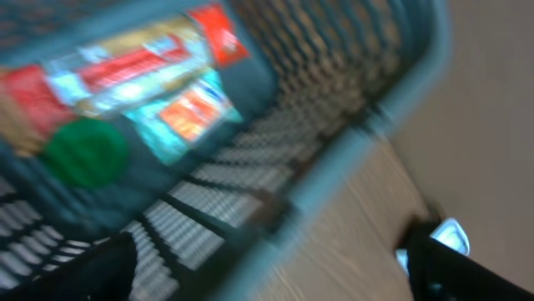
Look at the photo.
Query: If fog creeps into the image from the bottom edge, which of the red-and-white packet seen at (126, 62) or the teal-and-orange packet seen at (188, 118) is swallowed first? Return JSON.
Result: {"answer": "the teal-and-orange packet"}
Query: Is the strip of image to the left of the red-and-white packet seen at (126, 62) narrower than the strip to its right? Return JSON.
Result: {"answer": "yes"}
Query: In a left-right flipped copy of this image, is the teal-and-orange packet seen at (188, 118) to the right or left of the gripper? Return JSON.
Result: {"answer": "right"}
